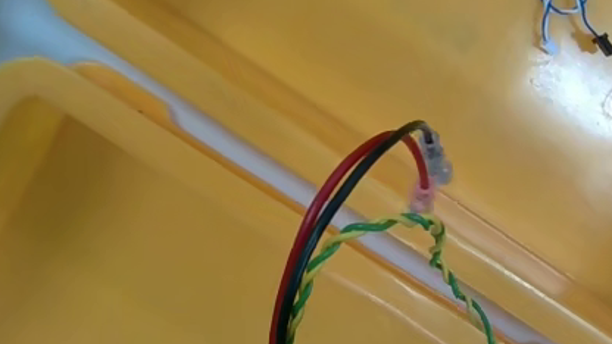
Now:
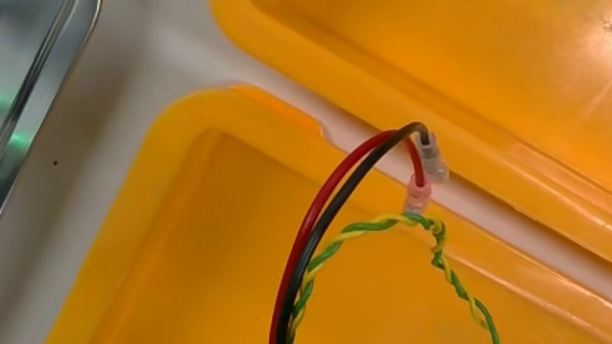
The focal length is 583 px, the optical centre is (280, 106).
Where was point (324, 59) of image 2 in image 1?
[145, 35]
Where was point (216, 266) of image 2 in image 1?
[57, 244]
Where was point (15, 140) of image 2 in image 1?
out of view
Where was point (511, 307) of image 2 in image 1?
[342, 296]
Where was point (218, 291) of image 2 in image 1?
[57, 270]
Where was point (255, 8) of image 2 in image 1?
out of view
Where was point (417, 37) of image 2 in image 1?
[263, 29]
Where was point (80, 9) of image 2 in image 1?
out of view
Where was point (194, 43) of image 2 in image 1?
[46, 18]
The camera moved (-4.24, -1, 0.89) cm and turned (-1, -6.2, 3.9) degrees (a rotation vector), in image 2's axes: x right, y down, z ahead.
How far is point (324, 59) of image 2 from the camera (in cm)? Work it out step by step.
In image 1: (145, 35)
Lens distortion: small
With the camera's turn undone = (145, 35) rotated by (1, 6.2, -3.9) degrees = (205, 33)
Disparity in x = 205 - 324 = -119 px
Pixels from centre = 205 - 280 = -75 px
Depth = (focal length * move right - pixels from centre * move ahead) / disparity = (583 * (-4.24) - (-75) * 0.89) / (-119) = (-2471.92 - (-66.75)) / (-119) = -2405.17 / (-119) = 20.2 cm
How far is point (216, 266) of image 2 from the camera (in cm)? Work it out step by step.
In image 1: (57, 244)
Lens distortion: small
With the camera's turn undone = (57, 244) rotated by (1, 6.2, -3.9) degrees = (136, 241)
Disparity in x = 136 - 216 = -80 px
Pixels from centre = 136 - 280 = -144 px
Depth = (focal length * move right - pixels from centre * move ahead) / disparity = (583 * (-4.24) - (-144) * 0.89) / (-80) = (-2471.92 - (-128.16)) / (-80) = -2343.76 / (-80) = 29.3 cm
